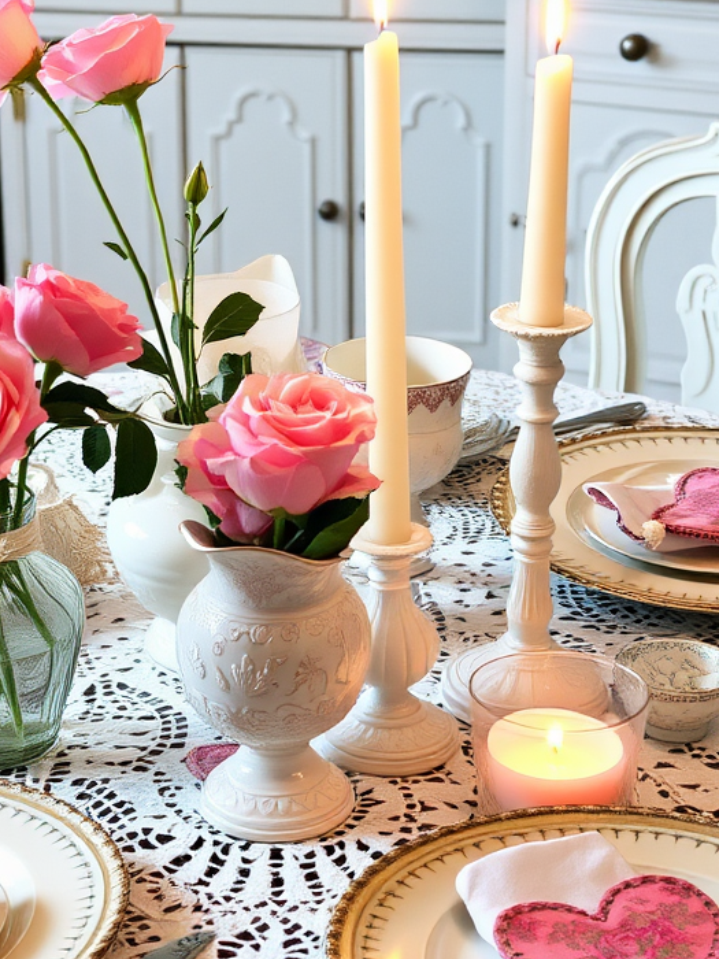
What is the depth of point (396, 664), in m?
1.139
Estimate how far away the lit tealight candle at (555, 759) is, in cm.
106.0
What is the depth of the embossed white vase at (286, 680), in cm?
102.1
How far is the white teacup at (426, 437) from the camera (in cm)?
135.0
